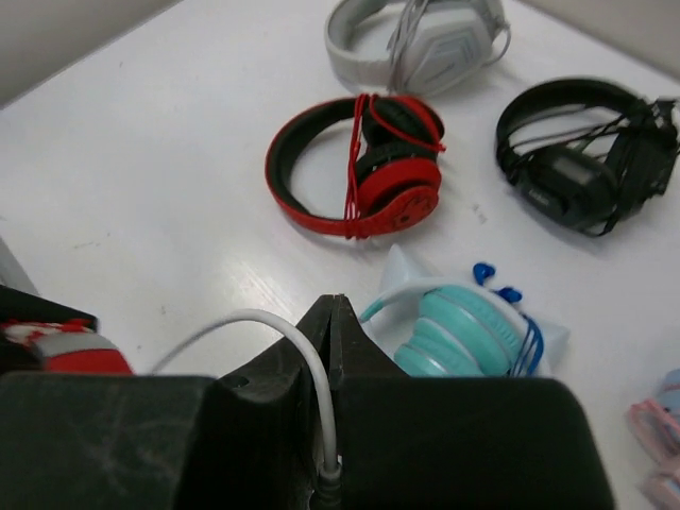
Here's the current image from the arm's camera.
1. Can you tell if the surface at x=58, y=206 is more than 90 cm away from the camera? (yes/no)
no
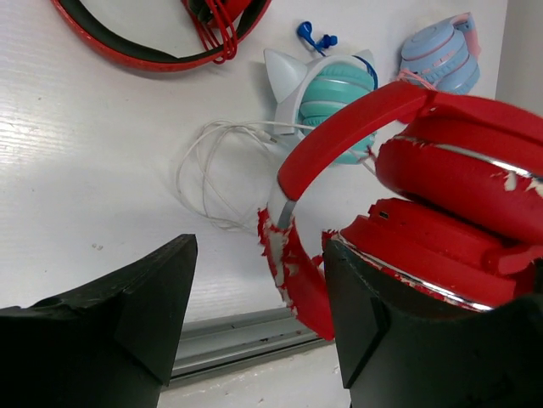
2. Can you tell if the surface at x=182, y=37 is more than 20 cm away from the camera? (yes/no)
yes
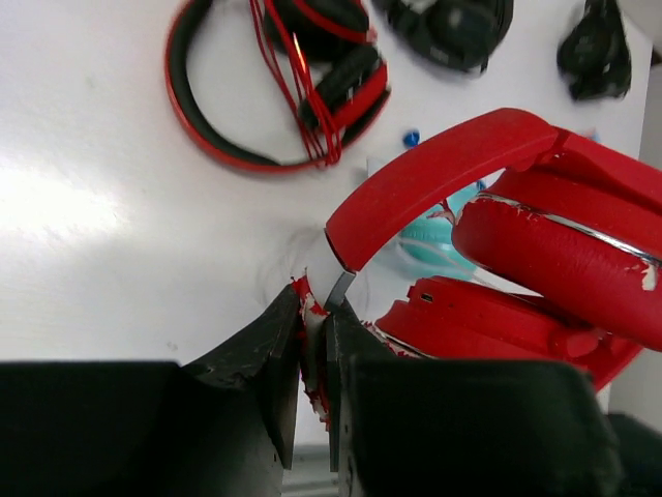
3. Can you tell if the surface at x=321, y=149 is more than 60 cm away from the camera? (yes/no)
no
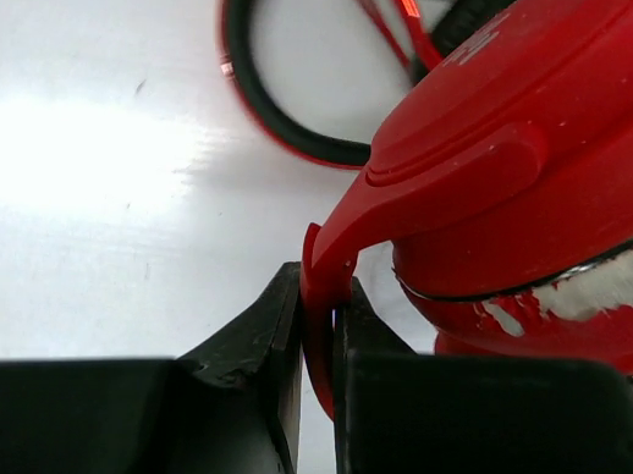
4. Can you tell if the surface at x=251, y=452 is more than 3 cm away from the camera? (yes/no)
yes
